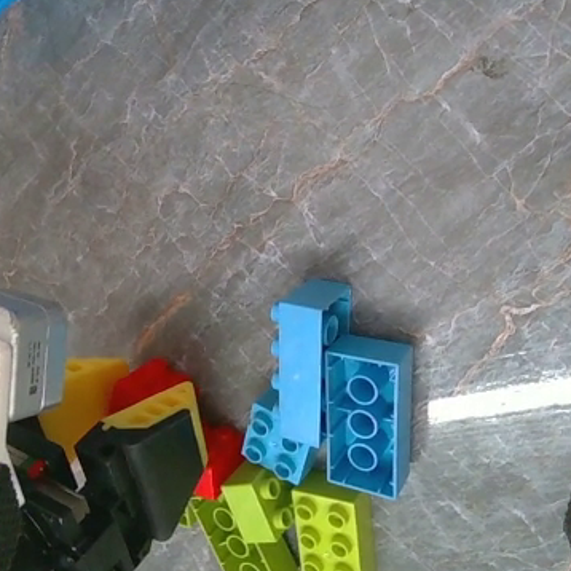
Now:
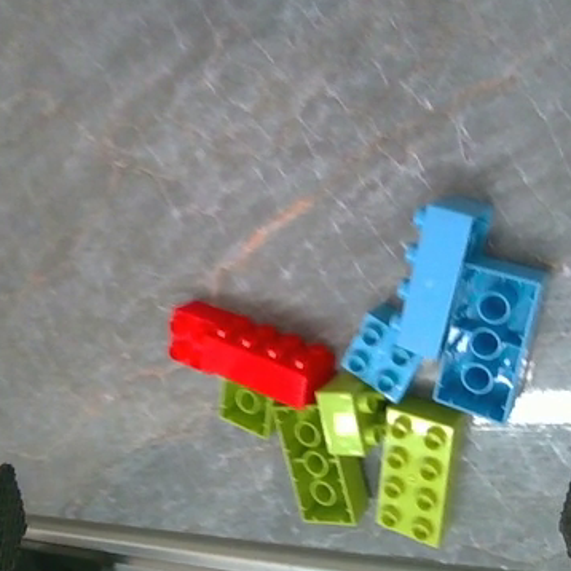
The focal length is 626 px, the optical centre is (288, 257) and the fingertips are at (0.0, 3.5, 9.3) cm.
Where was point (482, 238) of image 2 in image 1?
[346, 318]
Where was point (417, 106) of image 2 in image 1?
[263, 195]
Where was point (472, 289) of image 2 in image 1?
[340, 374]
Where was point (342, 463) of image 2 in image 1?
[260, 546]
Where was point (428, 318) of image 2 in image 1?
[302, 407]
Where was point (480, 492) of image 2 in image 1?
[398, 554]
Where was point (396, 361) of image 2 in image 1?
[287, 447]
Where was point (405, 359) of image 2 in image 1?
[295, 445]
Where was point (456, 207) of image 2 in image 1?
[305, 299]
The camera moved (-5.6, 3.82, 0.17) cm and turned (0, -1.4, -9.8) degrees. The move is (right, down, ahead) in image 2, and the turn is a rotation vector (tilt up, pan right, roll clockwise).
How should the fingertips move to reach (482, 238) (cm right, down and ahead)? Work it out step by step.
Match in image 1: (346, 318)
Lens distortion: small
Corrected for the turn = (346, 318) rotated by (0, 1.4, 9.8) degrees = (350, 328)
Shift in x = 350 - 482 = -132 px
Pixels from centre = 350 - 288 = 62 px
Depth = (focal length * move right - pixels from centre * move ahead) / shift = (626 * (-5.6) - 62 * 0.17) / (-132) = (-3505.6 - 10.54) / (-132) = -3516.14 / (-132) = 26.6 cm
Right of the camera = (x - centre x) * depth / focal length = (482 - 288) * 26.6 / 626 = 8.2 cm
Down from the camera = (y - centre y) * depth / focal length = (238 - 257) * 26.6 / 626 = -0.8 cm
Offset = (right, down, depth) - fingertips = (8.2, -0.8, 26.6) - (0.0, 3.5, 9.3) = (8.2, -4.3, 17.3) cm
Between the fingers? no
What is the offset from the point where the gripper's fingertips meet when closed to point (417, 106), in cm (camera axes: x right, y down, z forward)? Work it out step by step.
Match in image 1: (263, 195)
Lens distortion: small
Corrected for the turn = (263, 195) rotated by (0, 1.4, 9.8) degrees = (289, 193)
Shift in x = 289 - 417 = -128 px
Pixels from centre = 289 - 288 = 1 px
Depth = (focal length * move right - pixels from centre * move ahead) / shift = (626 * (-5.6) - 1 * 0.17) / (-128) = (-3505.6 - 0.17) / (-128) = -3505.77 / (-128) = 27.4 cm
Right of the camera = (x - centre x) * depth / focal length = (417 - 288) * 27.4 / 626 = 5.6 cm
Down from the camera = (y - centre y) * depth / focal length = (106 - 257) * 27.4 / 626 = -6.6 cm
Offset = (right, down, depth) - fingertips = (5.6, -6.6, 27.4) - (0.0, 3.5, 9.3) = (5.6, -10.1, 18.1) cm
Between the fingers? no
